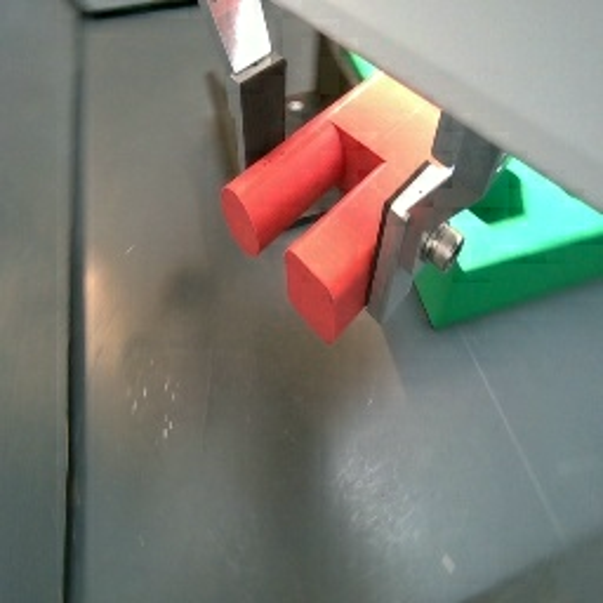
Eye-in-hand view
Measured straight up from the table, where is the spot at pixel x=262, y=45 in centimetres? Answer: Its height is 13.4 centimeters.
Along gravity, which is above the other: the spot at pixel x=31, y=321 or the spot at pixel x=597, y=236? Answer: It's the spot at pixel x=597, y=236.
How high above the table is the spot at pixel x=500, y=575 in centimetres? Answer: Its height is 0.0 centimeters.
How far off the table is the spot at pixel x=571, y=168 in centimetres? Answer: It's 17.6 centimeters up.
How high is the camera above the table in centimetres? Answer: It's 21.2 centimeters up.
